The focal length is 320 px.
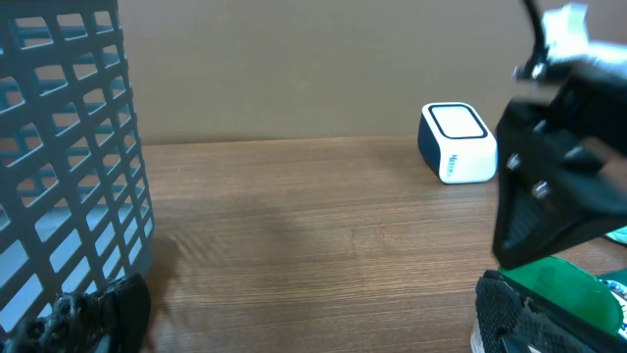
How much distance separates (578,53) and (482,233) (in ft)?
0.821

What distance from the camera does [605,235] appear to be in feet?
1.208

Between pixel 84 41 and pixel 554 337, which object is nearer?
pixel 554 337

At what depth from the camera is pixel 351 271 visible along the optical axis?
329mm

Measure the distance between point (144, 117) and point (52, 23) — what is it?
442mm

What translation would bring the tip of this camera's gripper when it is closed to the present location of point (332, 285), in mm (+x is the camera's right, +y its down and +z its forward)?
(18, 73, 218)

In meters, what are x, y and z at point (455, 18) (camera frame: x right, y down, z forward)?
(0.235, -0.268, 0.531)

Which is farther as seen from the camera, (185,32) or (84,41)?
(185,32)

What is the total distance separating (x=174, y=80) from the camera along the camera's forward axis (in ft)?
1.825

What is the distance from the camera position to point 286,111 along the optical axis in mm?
598

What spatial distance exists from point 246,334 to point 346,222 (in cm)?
18.0

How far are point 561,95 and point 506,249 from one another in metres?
0.082

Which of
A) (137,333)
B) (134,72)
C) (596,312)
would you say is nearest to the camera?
(137,333)

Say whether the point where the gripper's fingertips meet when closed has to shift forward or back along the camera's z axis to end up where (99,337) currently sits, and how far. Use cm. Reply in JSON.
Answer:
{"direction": "back", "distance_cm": 2.1}

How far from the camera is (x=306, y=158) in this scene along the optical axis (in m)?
0.548

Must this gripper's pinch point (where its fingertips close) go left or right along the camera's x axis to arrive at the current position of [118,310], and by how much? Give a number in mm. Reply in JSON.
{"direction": "left", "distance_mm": 49}

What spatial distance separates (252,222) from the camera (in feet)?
1.308

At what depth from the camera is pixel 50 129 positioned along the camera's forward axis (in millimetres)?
178

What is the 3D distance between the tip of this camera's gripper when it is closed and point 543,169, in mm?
110

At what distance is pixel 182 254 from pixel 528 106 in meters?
0.340

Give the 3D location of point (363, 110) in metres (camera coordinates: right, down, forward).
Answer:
(0.092, -0.128, 0.608)

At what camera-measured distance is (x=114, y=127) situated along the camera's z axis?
0.250 metres

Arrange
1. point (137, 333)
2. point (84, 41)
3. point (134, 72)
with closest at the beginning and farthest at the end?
point (137, 333), point (84, 41), point (134, 72)

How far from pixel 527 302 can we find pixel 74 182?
0.241 metres

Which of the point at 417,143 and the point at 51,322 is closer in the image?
the point at 51,322

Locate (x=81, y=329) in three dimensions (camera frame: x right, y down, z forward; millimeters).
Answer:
(-51, 33, 69)

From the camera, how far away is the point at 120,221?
27.4 centimetres
